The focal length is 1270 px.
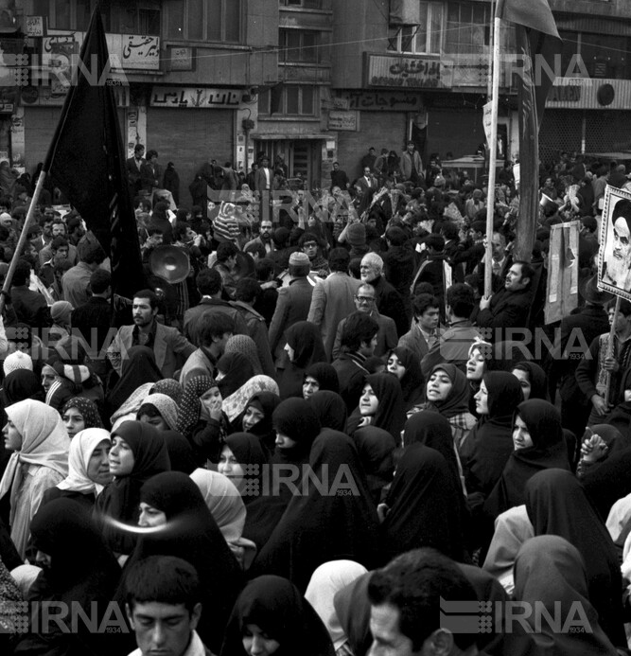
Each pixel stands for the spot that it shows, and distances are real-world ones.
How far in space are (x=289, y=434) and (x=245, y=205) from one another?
33.9ft

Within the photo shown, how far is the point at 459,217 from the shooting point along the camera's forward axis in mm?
16669

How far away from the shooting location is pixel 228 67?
82.9 feet

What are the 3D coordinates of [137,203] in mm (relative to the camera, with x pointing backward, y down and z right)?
(-17687, -1732, -2466)

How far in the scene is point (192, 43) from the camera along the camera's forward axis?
24.7 meters

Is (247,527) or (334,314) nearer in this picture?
(247,527)

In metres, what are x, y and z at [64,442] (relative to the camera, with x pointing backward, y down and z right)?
(-5.04, 0.45, -0.99)

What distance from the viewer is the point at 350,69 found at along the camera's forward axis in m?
27.5

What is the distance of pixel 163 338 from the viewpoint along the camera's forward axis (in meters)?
6.88

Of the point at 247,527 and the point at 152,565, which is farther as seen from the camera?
the point at 247,527

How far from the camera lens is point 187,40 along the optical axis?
2465 cm

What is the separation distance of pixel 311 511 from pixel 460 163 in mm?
24182

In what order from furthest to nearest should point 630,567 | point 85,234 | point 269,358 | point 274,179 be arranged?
point 274,179
point 85,234
point 269,358
point 630,567

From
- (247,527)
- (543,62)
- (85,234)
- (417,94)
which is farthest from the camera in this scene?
(417,94)

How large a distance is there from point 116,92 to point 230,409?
18799 mm

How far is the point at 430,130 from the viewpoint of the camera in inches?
1189

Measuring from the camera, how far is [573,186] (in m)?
18.4

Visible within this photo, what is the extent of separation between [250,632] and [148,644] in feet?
0.94

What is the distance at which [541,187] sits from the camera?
2021 centimetres

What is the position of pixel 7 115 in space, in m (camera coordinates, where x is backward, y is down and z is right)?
(-21.49, -3.56, -5.18)

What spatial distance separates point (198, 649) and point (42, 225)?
9.51 meters

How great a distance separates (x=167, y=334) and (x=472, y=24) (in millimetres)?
24432

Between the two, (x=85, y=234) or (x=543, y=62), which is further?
(x=85, y=234)
